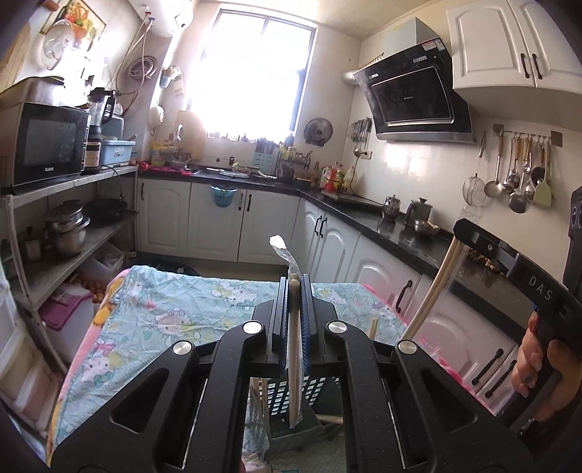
### Could you figure out which of pixel column 350, row 296 and pixel column 365, row 149 is farther away? Format: JSON
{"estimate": "pixel column 365, row 149"}

### From the viewpoint of this shot, is pixel column 401, row 179 under 3 m away? Format: JSON
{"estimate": true}

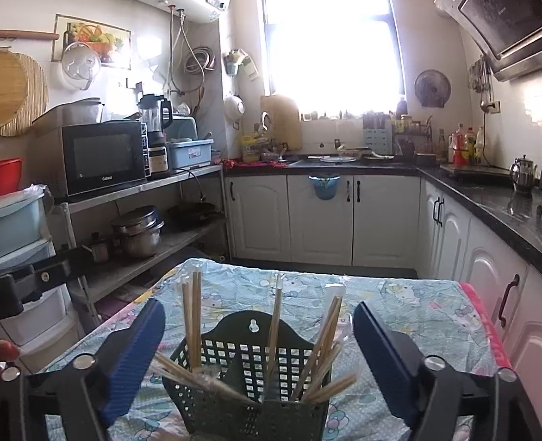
### Could you figure out which of pixel column 429, row 176 and pixel column 407, row 111 is farther away? Format: JSON
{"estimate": "pixel column 407, row 111"}

### From the viewpoint of this shot, is pixel column 170, row 72 under 1.2 m away? Format: JSON
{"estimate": false}

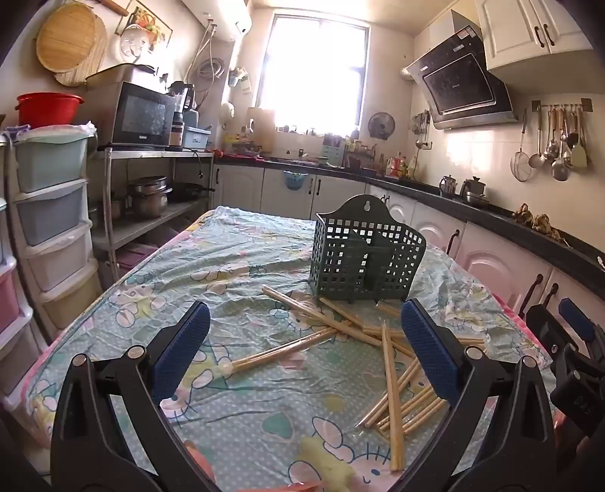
### Could you figure out which of pixel column 379, row 427 and pixel column 396, row 94 is farther away? Format: JSON
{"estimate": "pixel column 396, row 94"}

### From the viewpoint of this shot, is pixel column 148, row 121 under 1.8 m away? Format: JSON
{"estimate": true}

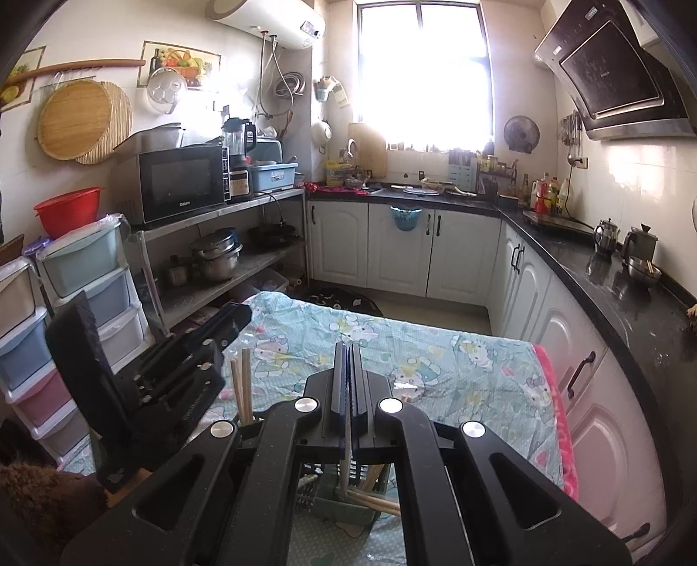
### Could you figure out which of pixel column 433, row 200 and pixel column 353, row 85 is farther away? Format: JSON
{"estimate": "pixel column 353, row 85"}

### From the viewpoint of this shot, is pixel column 439, row 254 under 0.8 m away? Format: JSON
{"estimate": false}

